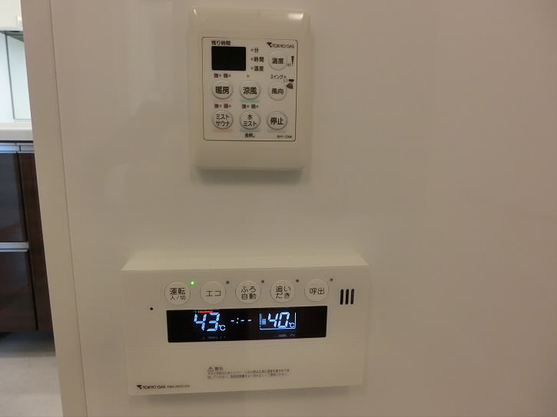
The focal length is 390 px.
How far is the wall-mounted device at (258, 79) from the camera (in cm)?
30.8
